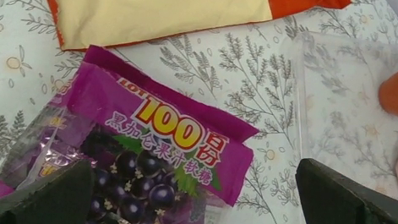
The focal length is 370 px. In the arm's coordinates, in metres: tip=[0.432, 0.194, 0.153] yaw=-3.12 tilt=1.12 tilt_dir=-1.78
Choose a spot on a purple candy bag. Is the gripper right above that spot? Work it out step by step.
Purple candy bag: at (131, 170)
Going straight down, the gripper lands at: (148, 175)
Offset right in the image ≈ -0.010 m
Offset up in the image ≈ 0.002 m
Image right, in the arm's axes = (cos(yaw), sin(yaw)) = (cos(-3.12), sin(-3.12)) = (-1.000, -0.022)
Image up, in the arm's axes = (-sin(yaw), cos(yaw)) = (0.022, -1.000)
Move = offset right × image right + offset up × image up = -0.010 × (-1.000, -0.022) + 0.002 × (0.022, -1.000) = (0.010, -0.002) m
Goal = tip + move = (0.432, 0.194) + (0.010, -0.002) = (0.442, 0.192) m
Length of the move = √(0.010² + (-0.002)²) = 0.010 m
Lined up (within 0.02 m)? 0.010 < 0.02, so yes
